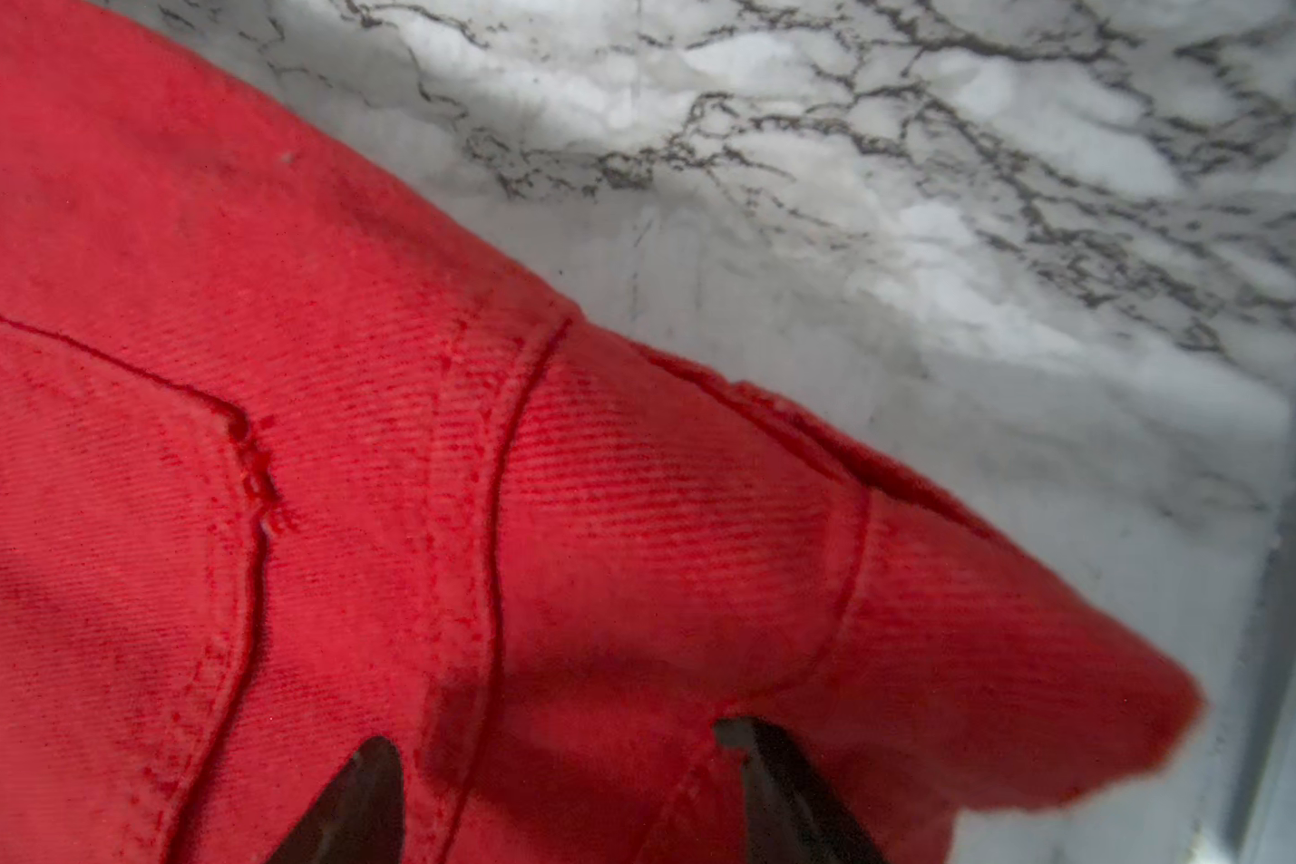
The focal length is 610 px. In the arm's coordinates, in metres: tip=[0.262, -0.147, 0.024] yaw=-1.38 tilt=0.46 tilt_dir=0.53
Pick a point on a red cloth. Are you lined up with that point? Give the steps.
Red cloth: pixel (196, 481)
Going straight down, the gripper lands at: (574, 777)
Error right in the picture ≈ -0.064 m
Error up in the picture ≈ 0.042 m
Picture right, in the arm's axes = (cos(yaw), sin(yaw)) = (cos(-1.38), sin(-1.38)) = (0.190, -0.982)
Picture up, in the arm's axes = (-sin(yaw), cos(yaw)) = (0.982, 0.190)
Move = error right × picture right + error up × picture up = -0.064 × (0.190, -0.982) + 0.042 × (0.982, 0.190) = (0.029, 0.071) m
New position = tip + move = (0.262, -0.147) + (0.029, 0.071) = (0.291, -0.076) m
Length of the move = √(0.029² + 0.071²) = 0.077 m
Lined up (within 0.02 m)? 0.077 ≥ 0.02, so no
